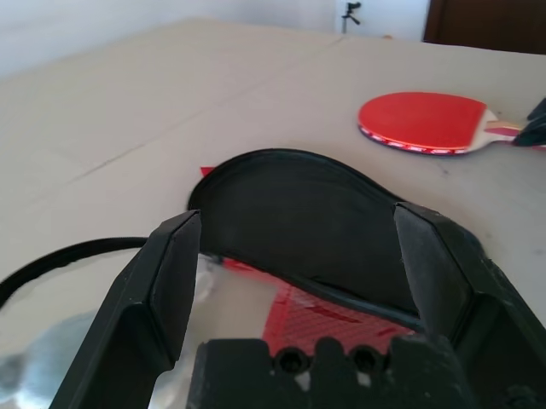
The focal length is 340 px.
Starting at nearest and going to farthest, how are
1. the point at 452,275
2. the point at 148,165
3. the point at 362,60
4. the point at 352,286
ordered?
the point at 452,275 → the point at 352,286 → the point at 148,165 → the point at 362,60

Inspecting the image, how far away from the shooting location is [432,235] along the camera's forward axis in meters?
0.10

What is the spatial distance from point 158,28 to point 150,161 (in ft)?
2.48

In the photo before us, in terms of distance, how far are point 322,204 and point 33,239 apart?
28.4cm

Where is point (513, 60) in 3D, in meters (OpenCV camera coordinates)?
(0.453, -0.278, 0.635)

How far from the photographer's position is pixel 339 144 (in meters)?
0.43

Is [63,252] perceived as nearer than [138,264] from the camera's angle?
No

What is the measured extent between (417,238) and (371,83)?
21.52 inches

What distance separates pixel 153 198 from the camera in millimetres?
364

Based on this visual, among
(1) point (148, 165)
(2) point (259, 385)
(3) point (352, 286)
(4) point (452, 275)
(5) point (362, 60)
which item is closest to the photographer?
(2) point (259, 385)

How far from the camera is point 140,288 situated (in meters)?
0.08

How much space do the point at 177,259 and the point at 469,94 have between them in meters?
0.59

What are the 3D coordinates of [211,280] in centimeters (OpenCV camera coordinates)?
(-5.1, 6.0, 27.5)

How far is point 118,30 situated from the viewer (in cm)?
90.2

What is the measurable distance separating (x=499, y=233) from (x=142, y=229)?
333 mm

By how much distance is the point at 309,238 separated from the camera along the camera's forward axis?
0.999ft

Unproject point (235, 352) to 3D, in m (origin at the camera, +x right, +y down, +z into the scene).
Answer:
(-0.007, 0.028, 0.064)

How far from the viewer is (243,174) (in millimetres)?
386

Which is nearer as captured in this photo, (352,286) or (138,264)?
(138,264)

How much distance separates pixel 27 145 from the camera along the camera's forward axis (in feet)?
1.55

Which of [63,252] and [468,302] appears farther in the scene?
[63,252]

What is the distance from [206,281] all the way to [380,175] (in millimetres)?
227

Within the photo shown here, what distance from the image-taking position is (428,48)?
714 mm
